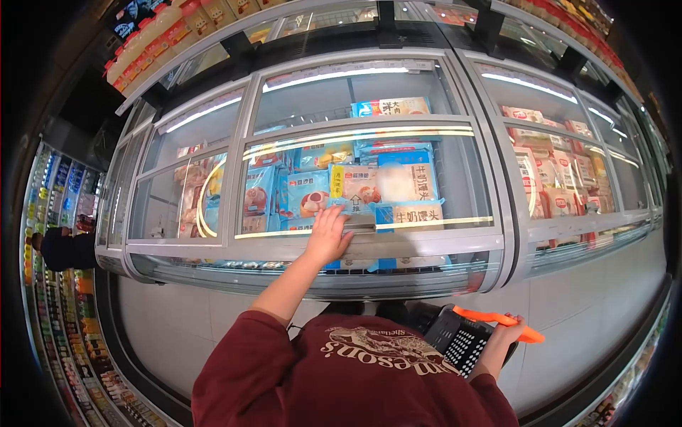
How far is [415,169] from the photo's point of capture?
0.768m

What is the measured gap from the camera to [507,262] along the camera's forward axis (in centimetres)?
41.4

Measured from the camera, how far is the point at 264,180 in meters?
0.817

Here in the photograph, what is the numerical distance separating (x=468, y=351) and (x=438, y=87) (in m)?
1.111

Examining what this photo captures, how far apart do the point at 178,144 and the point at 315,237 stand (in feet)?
3.392

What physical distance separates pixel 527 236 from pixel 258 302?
60.7cm

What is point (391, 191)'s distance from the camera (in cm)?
78.8

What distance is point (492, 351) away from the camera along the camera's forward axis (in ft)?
1.102

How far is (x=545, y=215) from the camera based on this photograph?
547 mm

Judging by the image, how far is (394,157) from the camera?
2.613 ft

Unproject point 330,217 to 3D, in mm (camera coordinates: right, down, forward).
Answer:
(-30, -12, 465)

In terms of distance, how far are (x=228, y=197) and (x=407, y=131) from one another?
60.7 cm

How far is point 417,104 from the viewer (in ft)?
2.306

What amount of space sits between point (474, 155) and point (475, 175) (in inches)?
2.26

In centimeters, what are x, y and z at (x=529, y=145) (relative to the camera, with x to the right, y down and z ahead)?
(75.5, -31.8, 61.1)

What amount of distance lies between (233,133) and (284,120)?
363 millimetres

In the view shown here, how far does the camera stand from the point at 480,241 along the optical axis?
0.433 meters

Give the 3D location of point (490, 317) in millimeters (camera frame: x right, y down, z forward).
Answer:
(380, 244, 441)
